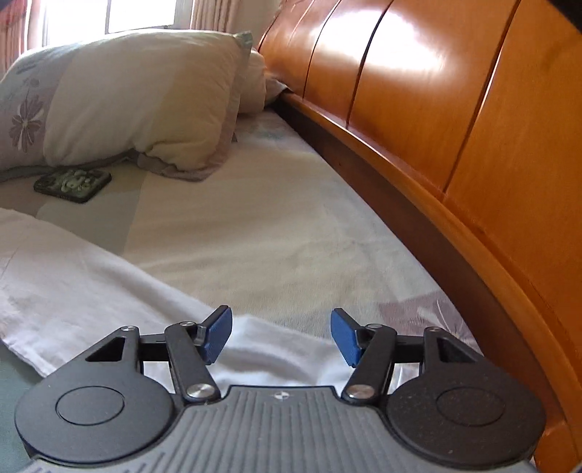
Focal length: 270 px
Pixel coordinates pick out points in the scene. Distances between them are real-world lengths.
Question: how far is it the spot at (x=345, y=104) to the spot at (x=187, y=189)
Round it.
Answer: roughly 33 centimetres

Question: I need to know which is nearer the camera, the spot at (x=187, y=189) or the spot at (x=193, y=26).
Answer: Looks like the spot at (x=187, y=189).

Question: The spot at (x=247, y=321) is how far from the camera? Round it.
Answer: Roughly 19 centimetres.

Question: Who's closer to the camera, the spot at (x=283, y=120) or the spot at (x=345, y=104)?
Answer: The spot at (x=345, y=104) sits closer.

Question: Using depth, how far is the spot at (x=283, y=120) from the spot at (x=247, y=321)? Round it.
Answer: It's about 62 centimetres.

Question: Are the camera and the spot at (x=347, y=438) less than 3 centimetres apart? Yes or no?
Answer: no

